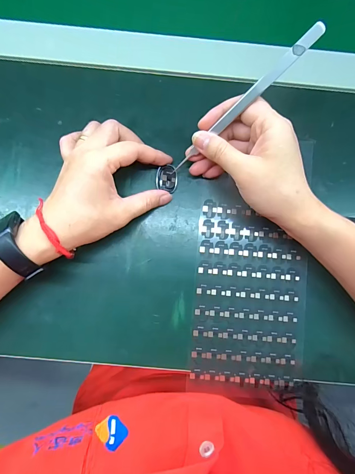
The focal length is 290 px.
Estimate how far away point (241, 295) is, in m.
0.289
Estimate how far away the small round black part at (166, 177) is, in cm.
29.3
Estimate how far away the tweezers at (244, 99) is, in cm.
24.7
